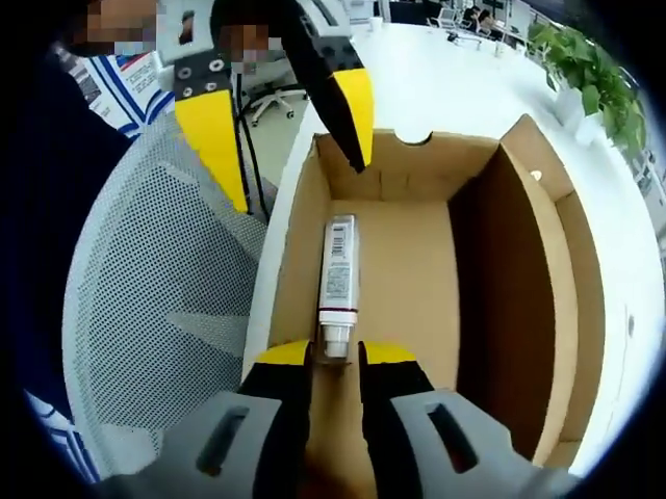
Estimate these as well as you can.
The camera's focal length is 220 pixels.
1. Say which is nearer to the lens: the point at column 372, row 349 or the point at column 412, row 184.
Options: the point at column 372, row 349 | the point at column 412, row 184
the point at column 372, row 349
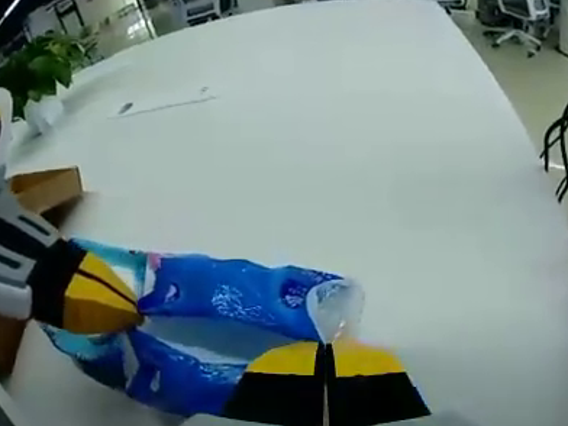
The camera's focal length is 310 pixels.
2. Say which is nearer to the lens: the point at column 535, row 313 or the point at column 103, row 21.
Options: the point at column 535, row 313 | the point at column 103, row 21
the point at column 535, row 313
